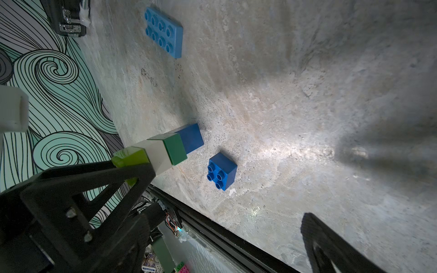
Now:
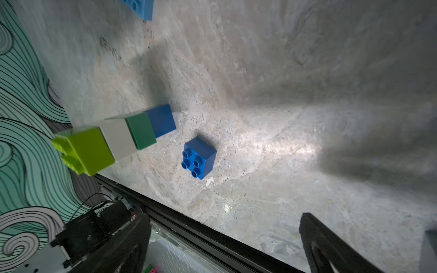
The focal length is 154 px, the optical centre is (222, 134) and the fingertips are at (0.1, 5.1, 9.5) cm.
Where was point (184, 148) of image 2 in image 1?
[209, 162]
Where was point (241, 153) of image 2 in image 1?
[259, 169]
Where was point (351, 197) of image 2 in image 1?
[366, 218]
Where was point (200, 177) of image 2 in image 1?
[223, 188]
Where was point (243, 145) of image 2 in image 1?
[260, 162]
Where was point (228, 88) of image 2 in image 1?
[245, 113]
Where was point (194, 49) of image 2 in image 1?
[215, 80]
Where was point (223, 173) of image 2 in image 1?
[244, 185]
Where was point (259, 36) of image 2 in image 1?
[269, 72]
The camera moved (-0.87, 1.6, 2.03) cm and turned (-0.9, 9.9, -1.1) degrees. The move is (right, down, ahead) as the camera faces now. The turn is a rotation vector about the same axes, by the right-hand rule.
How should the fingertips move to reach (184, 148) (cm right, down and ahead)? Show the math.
In image 1: (209, 162)
Lens distortion: small, but non-square pixels can throw off triangulation
Depth by eye: about 17.2 cm
Right of the camera: about -4.2 cm
Down from the camera: about 1.4 cm
From the fingertips = (right, down, depth) - fingertips = (-4.2, 1.4, 17.2) - (0.1, 5.1, 9.5) = (-4.3, -3.7, 7.7) cm
Would the fingertips close on that exact spot? no
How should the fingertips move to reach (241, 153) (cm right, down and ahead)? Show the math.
In image 1: (259, 169)
Lens distortion: small, but non-square pixels can throw off triangulation
Depth by eye: about 15.3 cm
Right of the camera = (x - centre x) * depth / focal length = (241 - 222) * 15.3 / 154 = 1.9 cm
Down from the camera = (y - centre y) * depth / focal length = (153 - 134) * 15.3 / 154 = 1.9 cm
From the fingertips = (right, down, depth) - fingertips = (1.9, 1.9, 15.3) - (0.1, 5.1, 9.5) = (1.8, -3.2, 5.8) cm
Would the fingertips close on that exact spot? no
